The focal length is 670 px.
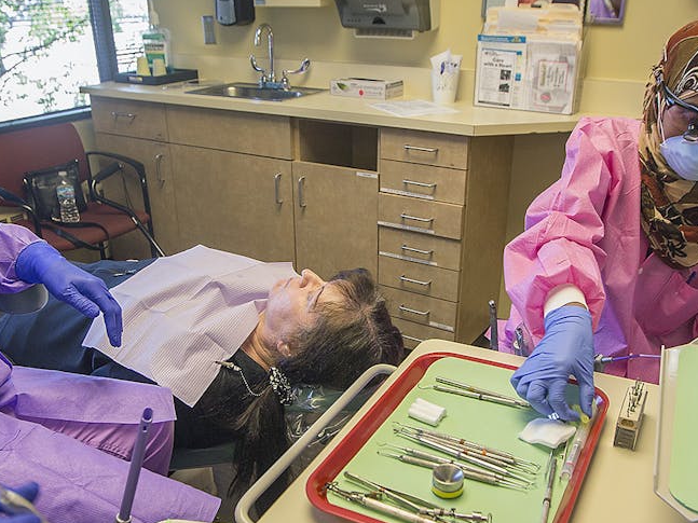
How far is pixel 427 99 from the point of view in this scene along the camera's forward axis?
3139 millimetres

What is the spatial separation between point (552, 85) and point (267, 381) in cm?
176

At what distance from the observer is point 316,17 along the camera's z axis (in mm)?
3359

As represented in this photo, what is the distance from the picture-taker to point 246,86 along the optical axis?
3.57m

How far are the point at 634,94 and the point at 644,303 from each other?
1438mm

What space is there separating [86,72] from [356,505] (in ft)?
11.7

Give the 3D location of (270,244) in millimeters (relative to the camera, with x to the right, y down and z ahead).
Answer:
(-372, -75, 3160)

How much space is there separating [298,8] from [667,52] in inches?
90.8

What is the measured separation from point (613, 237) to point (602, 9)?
164 cm

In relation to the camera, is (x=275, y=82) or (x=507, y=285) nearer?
(x=507, y=285)

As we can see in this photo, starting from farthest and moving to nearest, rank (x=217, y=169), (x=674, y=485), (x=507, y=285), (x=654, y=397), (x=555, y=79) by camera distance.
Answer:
(x=217, y=169) → (x=555, y=79) → (x=507, y=285) → (x=654, y=397) → (x=674, y=485)

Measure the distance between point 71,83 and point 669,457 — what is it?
3.67m

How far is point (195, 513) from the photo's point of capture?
1171mm

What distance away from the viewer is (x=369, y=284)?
1804 millimetres

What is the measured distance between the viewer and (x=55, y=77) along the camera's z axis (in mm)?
3592

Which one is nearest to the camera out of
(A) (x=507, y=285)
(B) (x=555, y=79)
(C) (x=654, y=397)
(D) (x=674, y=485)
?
(D) (x=674, y=485)

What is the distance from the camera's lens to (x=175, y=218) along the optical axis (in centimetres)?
345

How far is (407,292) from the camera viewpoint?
9.37 feet

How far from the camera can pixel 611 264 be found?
4.85ft

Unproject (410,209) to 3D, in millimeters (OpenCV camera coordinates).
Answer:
(244, -201, 2722)

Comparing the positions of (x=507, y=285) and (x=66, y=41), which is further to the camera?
(x=66, y=41)

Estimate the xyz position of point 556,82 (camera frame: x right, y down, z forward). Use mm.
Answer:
(800, -686, 2680)

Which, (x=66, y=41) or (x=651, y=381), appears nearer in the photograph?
(x=651, y=381)
